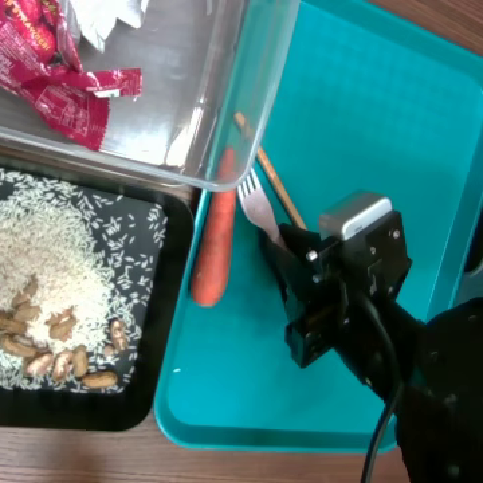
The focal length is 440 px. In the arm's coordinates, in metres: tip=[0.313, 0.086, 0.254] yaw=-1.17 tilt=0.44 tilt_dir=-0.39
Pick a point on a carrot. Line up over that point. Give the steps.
Carrot: pixel (209, 281)
Going straight down, the gripper lands at: (83, 238)
Error right in the image ≈ 0.096 m
Error up in the image ≈ -0.035 m
Image right, in the arm's axes = (cos(yaw), sin(yaw)) = (cos(-1.17), sin(-1.17)) = (0.390, -0.921)
Image up, in the arm's axes = (-sin(yaw), cos(yaw)) = (0.921, 0.390)
Move = error right × image right + error up × image up = 0.096 × (0.390, -0.921) + (-0.035) × (0.921, 0.390) = (0.005, -0.102) m
Target = tip + move = (0.313, 0.086) + (0.005, -0.102) = (0.318, -0.016) m
Distance to move = √(0.005² + (-0.102)²) = 0.102 m
Lined up before moving (within 0.02 m)? 0.102 ≥ 0.02, so no
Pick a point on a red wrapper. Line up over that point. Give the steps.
Red wrapper: pixel (12, 34)
Going straight down, the gripper lands at: (83, 238)
Error right in the image ≈ -0.043 m
Error up in the image ≈ 0.133 m
Image right, in the arm's axes = (cos(yaw), sin(yaw)) = (cos(-1.17), sin(-1.17)) = (0.390, -0.921)
Image up, in the arm's axes = (-sin(yaw), cos(yaw)) = (0.921, 0.390)
Move = error right × image right + error up × image up = -0.043 × (0.390, -0.921) + 0.133 × (0.921, 0.390) = (0.106, 0.091) m
Target = tip + move = (0.313, 0.086) + (0.106, 0.091) = (0.419, 0.177) m
Distance to move = √(0.106² + 0.091²) = 0.140 m
Lined up before moving (within 0.02 m)? 0.140 ≥ 0.02, so no
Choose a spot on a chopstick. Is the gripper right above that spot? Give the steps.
Chopstick: pixel (278, 187)
Going straight down, the gripper lands at: (83, 238)
Error right in the image ≈ 0.164 m
Error up in the image ≈ 0.039 m
Image right, in the arm's axes = (cos(yaw), sin(yaw)) = (cos(-1.17), sin(-1.17)) = (0.390, -0.921)
Image up, in the arm's axes = (-sin(yaw), cos(yaw)) = (0.921, 0.390)
Move = error right × image right + error up × image up = 0.164 × (0.390, -0.921) + 0.039 × (0.921, 0.390) = (0.100, -0.136) m
Target = tip + move = (0.313, 0.086) + (0.100, -0.136) = (0.413, -0.050) m
Distance to move = √(0.100² + (-0.136)²) = 0.169 m
Lined up (within 0.02 m)? 0.169 ≥ 0.02, so no
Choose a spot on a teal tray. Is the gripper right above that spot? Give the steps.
Teal tray: pixel (392, 112)
Going straight down, the gripper lands at: (83, 238)
Error right in the image ≈ 0.288 m
Error up in the image ≈ 0.110 m
Image right, in the arm's axes = (cos(yaw), sin(yaw)) = (cos(-1.17), sin(-1.17)) = (0.390, -0.921)
Image up, in the arm's axes = (-sin(yaw), cos(yaw)) = (0.921, 0.390)
Move = error right × image right + error up × image up = 0.288 × (0.390, -0.921) + 0.110 × (0.921, 0.390) = (0.214, -0.222) m
Target = tip + move = (0.313, 0.086) + (0.214, -0.222) = (0.527, -0.136) m
Distance to move = √(0.214² + (-0.222)²) = 0.308 m
Lined up (within 0.02 m)? 0.308 ≥ 0.02, so no
